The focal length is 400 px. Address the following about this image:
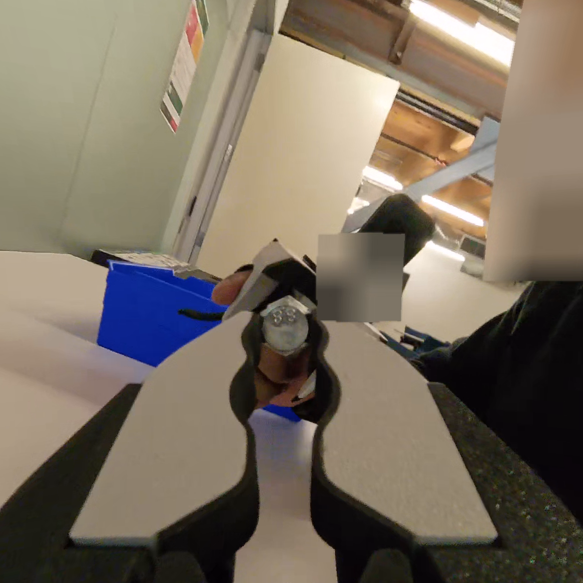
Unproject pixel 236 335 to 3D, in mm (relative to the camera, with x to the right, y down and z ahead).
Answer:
(-16, 14, 113)

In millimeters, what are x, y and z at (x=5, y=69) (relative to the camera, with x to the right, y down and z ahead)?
(-469, -350, 712)

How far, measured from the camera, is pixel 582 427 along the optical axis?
29.5 centimetres

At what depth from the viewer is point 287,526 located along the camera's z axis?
10.18 inches

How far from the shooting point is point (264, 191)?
3.03 meters

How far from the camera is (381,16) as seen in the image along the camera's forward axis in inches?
137.27

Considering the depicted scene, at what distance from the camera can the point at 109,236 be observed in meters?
1.37

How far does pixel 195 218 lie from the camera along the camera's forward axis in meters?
3.07

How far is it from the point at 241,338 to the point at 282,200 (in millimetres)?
2986

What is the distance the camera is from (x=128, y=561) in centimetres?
5.4

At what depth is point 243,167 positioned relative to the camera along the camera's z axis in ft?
9.92

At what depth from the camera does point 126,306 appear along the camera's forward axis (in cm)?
46.7

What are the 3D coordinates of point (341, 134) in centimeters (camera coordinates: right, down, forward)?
(33.9, -105.3, 302.7)
